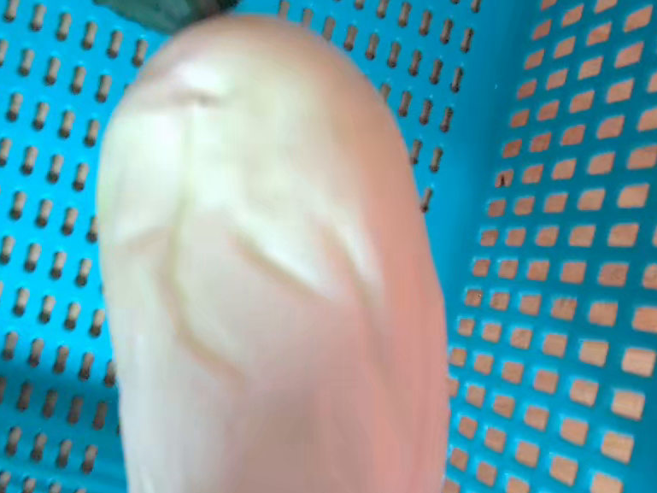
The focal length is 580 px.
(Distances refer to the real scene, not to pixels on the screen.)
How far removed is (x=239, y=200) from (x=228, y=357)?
17 millimetres

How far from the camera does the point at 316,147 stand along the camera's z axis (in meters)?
0.066

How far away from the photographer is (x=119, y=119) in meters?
0.069

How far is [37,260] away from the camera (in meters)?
0.200

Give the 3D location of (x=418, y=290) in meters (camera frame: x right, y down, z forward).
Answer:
(0.010, 0.005, 0.071)

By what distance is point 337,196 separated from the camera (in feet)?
0.216

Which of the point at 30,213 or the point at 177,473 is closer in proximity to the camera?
the point at 177,473

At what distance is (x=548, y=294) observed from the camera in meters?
0.187

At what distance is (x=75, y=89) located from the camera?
20.8 centimetres

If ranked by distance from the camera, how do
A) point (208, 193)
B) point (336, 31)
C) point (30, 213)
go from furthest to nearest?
point (336, 31) → point (30, 213) → point (208, 193)

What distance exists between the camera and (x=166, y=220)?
0.065 metres

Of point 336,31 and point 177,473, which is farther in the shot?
point 336,31

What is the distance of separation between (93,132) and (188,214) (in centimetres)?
16.3

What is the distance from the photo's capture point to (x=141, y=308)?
66 mm

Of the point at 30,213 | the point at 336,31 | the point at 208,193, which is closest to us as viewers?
the point at 208,193

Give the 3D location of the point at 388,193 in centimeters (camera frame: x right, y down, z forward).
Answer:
(0.7, -0.5, 6.9)

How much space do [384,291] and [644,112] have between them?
145mm

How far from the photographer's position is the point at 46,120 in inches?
7.90

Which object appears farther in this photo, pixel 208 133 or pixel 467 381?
pixel 467 381

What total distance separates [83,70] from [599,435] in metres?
0.200

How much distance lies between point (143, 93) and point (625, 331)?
14.1cm

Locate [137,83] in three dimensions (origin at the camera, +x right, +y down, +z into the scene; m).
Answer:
(-0.024, -0.018, 0.071)

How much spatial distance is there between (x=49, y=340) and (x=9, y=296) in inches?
0.78
